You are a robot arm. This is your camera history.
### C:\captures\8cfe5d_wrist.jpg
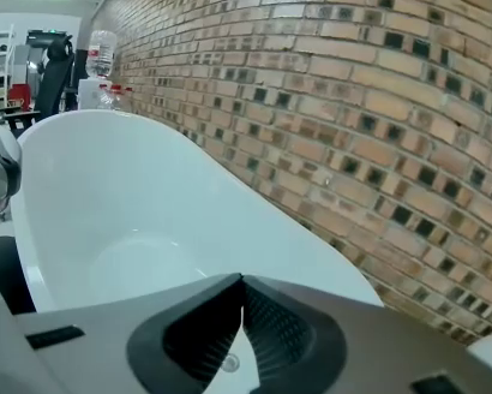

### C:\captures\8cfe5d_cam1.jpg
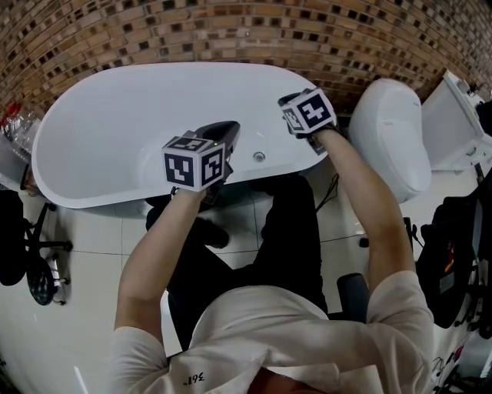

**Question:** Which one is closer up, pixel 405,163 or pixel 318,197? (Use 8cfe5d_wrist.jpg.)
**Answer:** pixel 405,163

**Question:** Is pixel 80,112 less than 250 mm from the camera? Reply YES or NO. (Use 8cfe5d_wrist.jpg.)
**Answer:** NO

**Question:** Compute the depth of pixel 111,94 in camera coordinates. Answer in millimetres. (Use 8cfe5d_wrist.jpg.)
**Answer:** 864

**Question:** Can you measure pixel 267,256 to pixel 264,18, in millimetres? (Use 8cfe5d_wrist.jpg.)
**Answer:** 813

